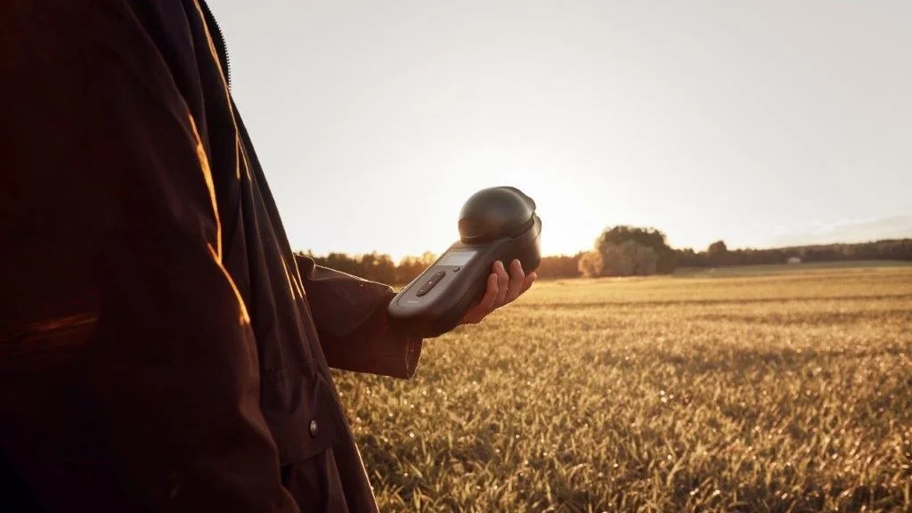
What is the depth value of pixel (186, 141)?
About 457 mm.

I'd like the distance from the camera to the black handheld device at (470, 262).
Depth: 793 mm.

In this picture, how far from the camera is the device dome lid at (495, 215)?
812 mm or so.

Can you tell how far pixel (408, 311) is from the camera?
Looks like 755 mm.

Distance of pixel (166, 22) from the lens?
480 mm from the camera.

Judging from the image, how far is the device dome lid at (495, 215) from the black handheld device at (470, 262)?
Roughly 59 mm.

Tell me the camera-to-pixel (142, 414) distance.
About 444 mm from the camera.

